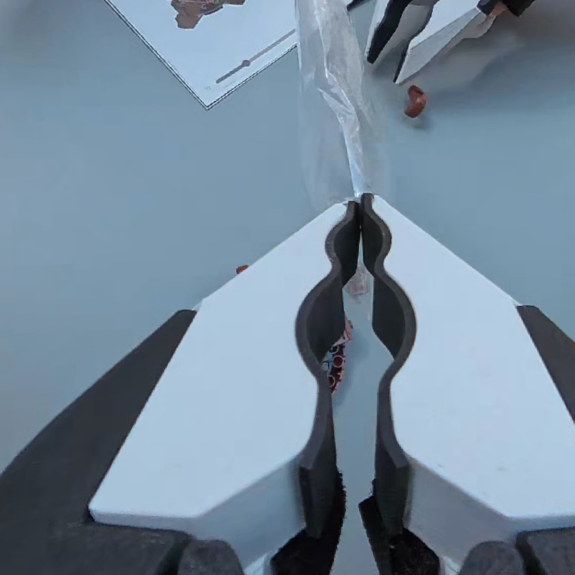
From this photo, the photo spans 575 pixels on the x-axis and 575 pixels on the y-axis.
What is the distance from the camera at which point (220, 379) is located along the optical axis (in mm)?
86

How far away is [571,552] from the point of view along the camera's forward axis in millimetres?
59

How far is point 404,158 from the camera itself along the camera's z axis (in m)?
0.34

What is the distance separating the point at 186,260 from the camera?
32.2 centimetres

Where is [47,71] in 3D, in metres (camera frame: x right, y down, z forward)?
(-0.135, -0.127, 0.337)

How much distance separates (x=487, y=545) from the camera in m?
0.06

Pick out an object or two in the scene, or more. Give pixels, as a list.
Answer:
- clear plastic bag [329, 36]

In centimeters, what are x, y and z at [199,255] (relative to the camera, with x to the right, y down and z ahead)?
(-4.6, -1.9, 32.3)

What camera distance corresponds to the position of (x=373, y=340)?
1.044ft

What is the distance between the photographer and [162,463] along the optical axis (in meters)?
0.07

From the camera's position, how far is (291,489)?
7.3 cm
